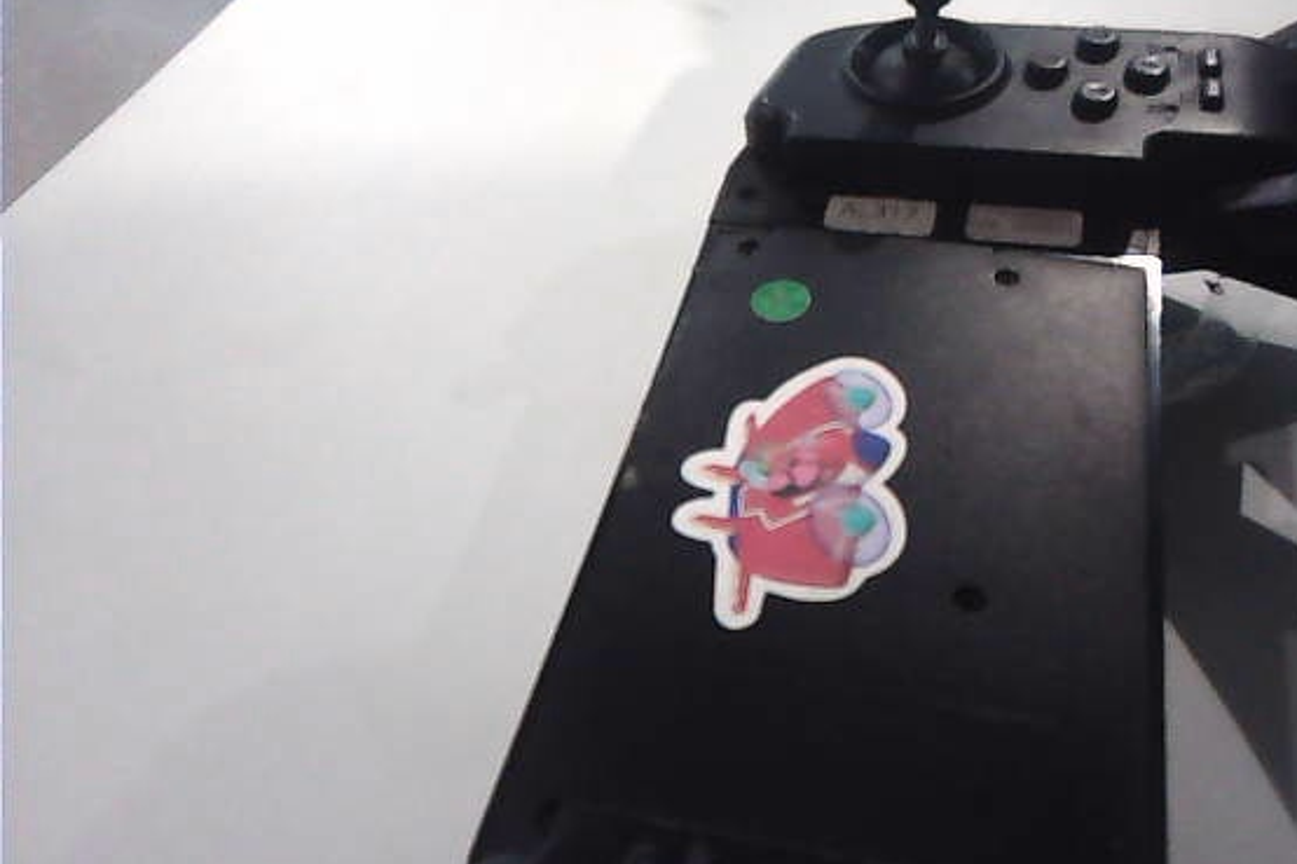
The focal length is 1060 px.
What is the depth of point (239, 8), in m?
0.27
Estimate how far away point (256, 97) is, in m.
0.25
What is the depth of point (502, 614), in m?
0.17
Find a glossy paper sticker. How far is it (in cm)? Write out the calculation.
Location: (799, 518)
Edges: (703, 541), (904, 445)
Size in pixels = sqrt((904 - 703)^2 + (541 - 445)^2) = 223 px
Physical size: about 3.5 cm
Distance from the camera = focal length * physical size / size in pixels = 1060 * 3.5 / 223 = 16.6 cm
